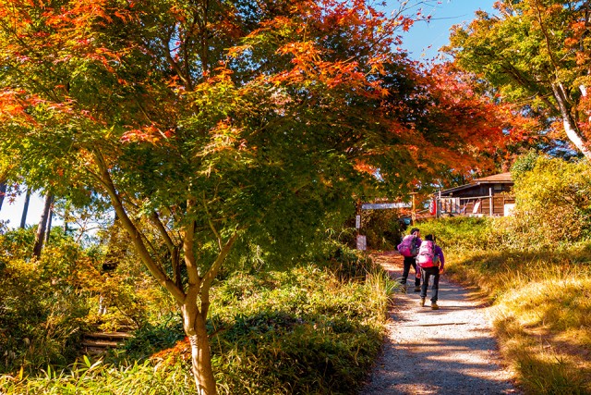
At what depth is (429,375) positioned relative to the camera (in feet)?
18.9

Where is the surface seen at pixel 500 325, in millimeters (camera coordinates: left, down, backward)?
(-3266, 2025, -7047)

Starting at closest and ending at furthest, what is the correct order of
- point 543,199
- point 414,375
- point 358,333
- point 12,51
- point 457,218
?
point 12,51 → point 414,375 → point 358,333 → point 543,199 → point 457,218

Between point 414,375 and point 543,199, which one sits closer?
point 414,375

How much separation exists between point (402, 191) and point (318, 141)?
3.13ft

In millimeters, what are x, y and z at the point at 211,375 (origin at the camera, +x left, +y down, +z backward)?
(885, 1857, -4645)

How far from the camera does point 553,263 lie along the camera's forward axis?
9.69 m

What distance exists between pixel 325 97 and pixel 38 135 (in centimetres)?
221

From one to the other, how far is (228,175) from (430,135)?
6.72ft

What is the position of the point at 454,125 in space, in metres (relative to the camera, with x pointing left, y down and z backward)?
(-1.56, -0.70, -4.33)

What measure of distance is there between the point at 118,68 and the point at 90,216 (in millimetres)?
6142

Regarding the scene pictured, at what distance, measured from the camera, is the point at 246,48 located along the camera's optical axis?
4031 millimetres

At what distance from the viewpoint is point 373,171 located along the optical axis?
4.92 metres

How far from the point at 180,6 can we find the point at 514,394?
5.44 meters

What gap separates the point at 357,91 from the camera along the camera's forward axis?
371cm

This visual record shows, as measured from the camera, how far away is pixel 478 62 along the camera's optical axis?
16.1 m

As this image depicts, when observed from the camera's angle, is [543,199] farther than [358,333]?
Yes

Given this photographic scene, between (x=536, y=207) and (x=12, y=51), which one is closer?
(x=12, y=51)

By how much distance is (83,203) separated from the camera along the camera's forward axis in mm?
4406

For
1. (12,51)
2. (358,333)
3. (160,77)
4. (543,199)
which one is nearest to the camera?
(12,51)

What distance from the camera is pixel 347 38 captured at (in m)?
4.32

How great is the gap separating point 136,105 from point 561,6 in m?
15.7

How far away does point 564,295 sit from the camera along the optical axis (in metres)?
7.17
